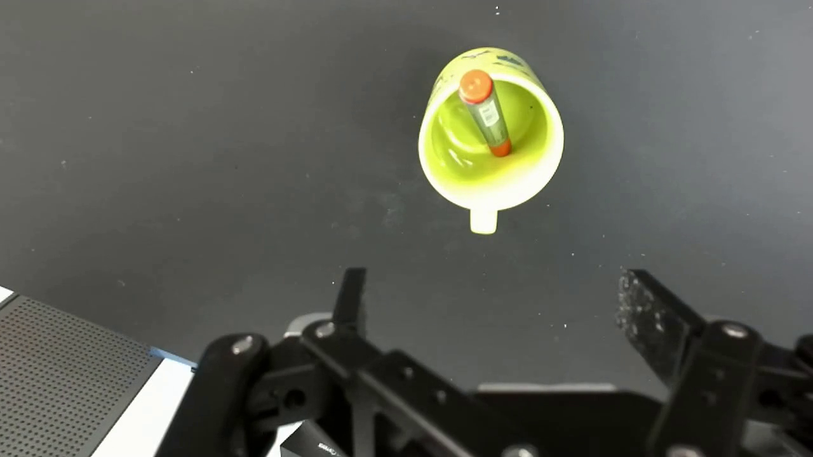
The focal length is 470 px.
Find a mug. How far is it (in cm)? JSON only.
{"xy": [486, 183], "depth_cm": 33.1}
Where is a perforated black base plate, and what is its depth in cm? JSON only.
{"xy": [77, 369], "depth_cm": 85.7}
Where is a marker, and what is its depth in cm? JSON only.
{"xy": [478, 94], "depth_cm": 24.6}
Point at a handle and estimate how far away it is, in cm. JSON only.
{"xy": [484, 218], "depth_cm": 32.8}
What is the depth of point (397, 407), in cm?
8.3
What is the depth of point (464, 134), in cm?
37.5
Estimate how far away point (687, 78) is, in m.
0.346
